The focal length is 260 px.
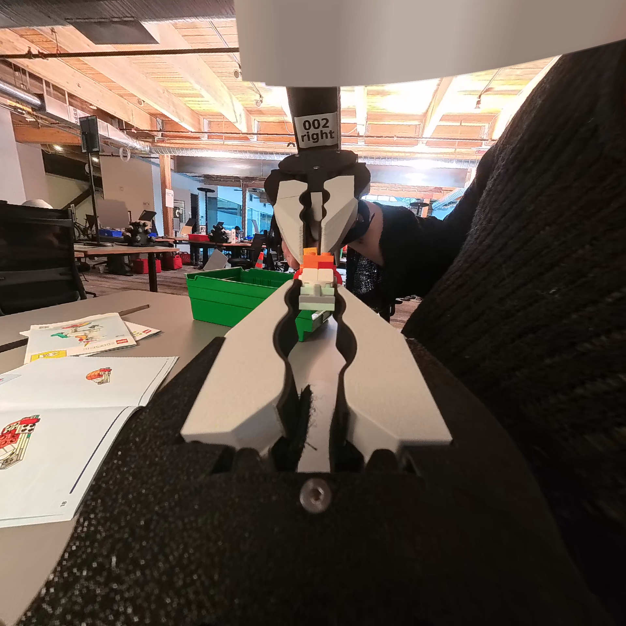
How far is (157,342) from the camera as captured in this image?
17.87 inches

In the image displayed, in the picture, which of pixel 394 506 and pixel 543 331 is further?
pixel 543 331

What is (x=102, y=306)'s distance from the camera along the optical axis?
2.019ft

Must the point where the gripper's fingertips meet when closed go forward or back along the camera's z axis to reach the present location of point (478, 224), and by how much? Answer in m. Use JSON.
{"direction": "forward", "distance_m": 0.065}

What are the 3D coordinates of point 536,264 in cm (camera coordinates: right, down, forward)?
(12.6, -2.7, 14.8)

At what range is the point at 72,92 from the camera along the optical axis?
4.47 meters

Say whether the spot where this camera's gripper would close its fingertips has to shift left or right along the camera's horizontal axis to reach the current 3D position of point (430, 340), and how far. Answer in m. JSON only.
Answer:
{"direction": "right", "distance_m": 0.098}

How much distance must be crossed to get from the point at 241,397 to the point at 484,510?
59 millimetres

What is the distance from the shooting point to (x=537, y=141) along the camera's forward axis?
175 mm

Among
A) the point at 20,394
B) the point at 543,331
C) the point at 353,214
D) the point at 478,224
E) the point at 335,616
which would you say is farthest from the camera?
the point at 20,394

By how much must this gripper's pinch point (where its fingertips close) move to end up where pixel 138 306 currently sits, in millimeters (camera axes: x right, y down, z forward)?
(-424, 0, 487)

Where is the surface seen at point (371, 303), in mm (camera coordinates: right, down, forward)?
(78, -12, 346)

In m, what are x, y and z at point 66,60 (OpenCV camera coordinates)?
(-3.935, -4.023, 4.185)

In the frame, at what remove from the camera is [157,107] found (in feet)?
15.47

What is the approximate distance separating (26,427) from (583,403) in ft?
1.25

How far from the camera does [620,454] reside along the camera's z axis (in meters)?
0.10

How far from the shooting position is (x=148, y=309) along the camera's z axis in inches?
24.88

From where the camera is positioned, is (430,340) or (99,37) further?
(99,37)

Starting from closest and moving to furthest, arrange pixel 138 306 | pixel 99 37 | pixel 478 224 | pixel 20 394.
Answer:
pixel 478 224, pixel 20 394, pixel 138 306, pixel 99 37

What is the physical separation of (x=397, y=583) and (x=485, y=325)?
0.544 feet

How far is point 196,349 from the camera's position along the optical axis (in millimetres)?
441

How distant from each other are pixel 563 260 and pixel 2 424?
1.376 feet

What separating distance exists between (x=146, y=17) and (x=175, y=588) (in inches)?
138.18

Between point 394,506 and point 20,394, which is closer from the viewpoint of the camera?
point 394,506

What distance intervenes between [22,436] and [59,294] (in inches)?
86.21

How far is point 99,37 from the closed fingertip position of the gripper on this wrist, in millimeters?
3935

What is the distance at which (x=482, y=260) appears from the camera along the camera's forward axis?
0.19m
